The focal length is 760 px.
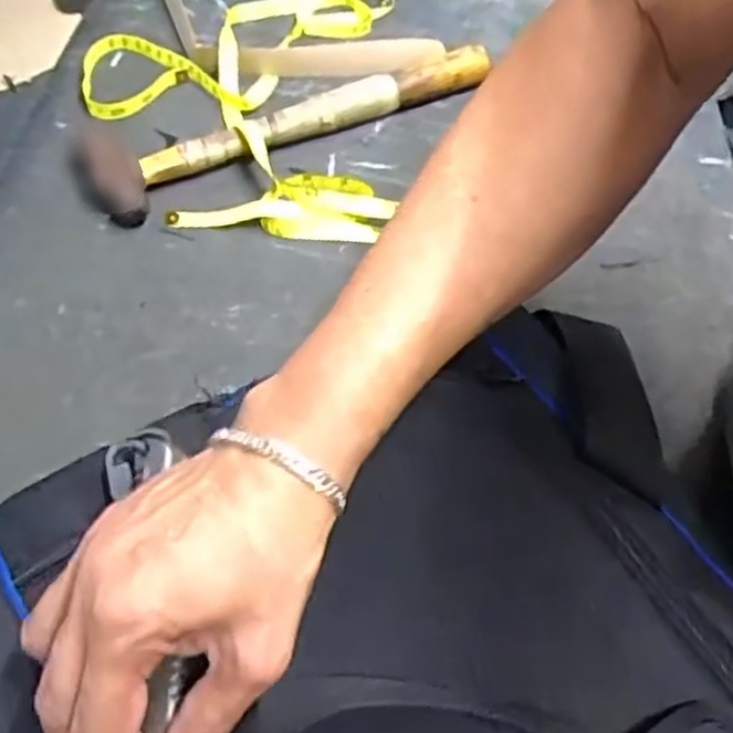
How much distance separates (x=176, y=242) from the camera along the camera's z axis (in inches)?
18.87

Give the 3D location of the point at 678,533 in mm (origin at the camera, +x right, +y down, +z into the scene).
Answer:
(146, 78, 359)

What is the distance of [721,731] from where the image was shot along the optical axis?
31.7 cm

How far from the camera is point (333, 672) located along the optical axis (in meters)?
0.33

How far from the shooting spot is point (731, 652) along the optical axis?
0.33 metres

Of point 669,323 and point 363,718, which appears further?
point 669,323

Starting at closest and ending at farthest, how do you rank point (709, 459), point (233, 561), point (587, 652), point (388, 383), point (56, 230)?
point (233, 561) < point (388, 383) < point (587, 652) < point (709, 459) < point (56, 230)

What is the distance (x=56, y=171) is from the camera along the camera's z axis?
0.51m

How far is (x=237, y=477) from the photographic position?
0.28 m

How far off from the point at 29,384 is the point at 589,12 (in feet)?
1.06

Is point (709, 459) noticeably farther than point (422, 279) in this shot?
Yes

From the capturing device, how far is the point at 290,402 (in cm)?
29.3

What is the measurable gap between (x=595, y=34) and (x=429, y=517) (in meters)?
0.22

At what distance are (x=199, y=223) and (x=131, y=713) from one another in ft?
1.03

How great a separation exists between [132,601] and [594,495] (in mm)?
221

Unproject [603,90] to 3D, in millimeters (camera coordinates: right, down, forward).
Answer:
(91, -106, 298)

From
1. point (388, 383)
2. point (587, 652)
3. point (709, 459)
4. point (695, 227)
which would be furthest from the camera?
point (695, 227)

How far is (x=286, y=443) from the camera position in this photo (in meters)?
0.28

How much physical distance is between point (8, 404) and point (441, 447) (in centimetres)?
22.6

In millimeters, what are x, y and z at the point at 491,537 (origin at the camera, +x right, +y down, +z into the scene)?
(59, 81, 359)

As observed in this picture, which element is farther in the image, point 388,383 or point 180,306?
point 180,306

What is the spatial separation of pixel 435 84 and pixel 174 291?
0.26 m

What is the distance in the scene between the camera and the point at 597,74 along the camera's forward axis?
0.969 ft
